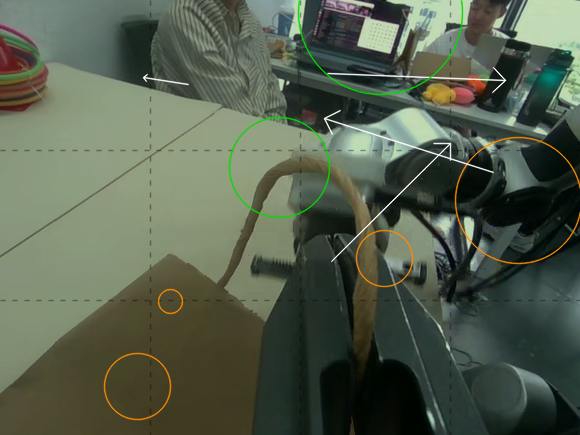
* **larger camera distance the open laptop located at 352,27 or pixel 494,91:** The open laptop located at 352,27
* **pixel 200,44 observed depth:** 102.2 cm
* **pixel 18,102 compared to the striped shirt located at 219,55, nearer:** Pixel 18,102
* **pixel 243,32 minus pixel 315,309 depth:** 101.8 cm
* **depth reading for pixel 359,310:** 6.2 cm
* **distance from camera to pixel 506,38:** 118.9 cm
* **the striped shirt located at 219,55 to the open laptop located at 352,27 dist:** 56.3 cm
